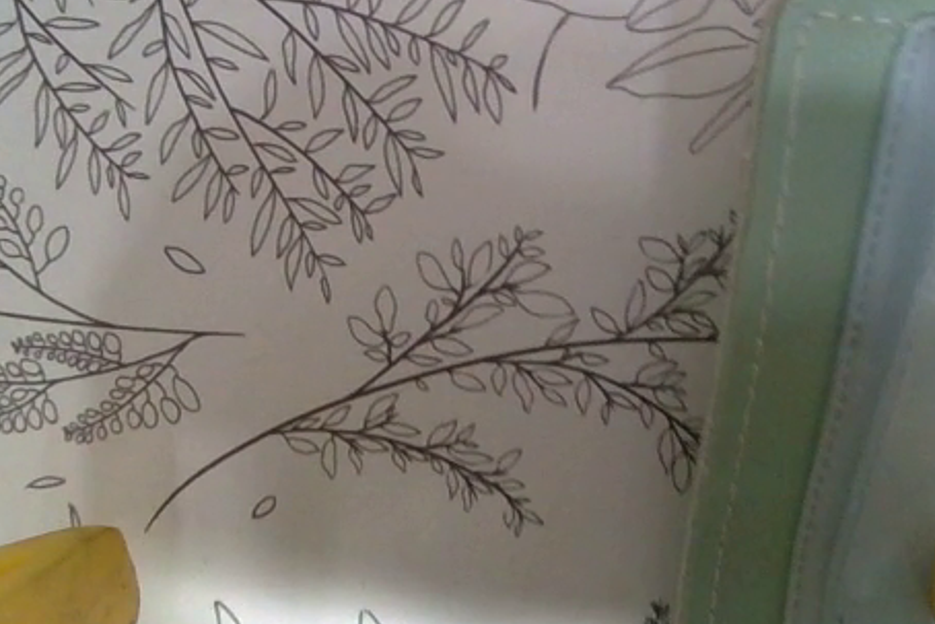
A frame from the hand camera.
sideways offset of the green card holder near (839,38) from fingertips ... Right: 3.5 cm.
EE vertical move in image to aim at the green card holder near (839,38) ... Up.
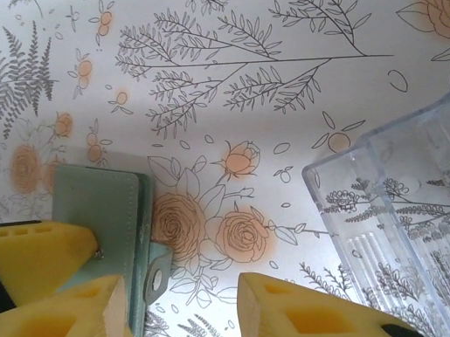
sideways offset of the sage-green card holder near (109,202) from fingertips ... Left: 4.1 cm.
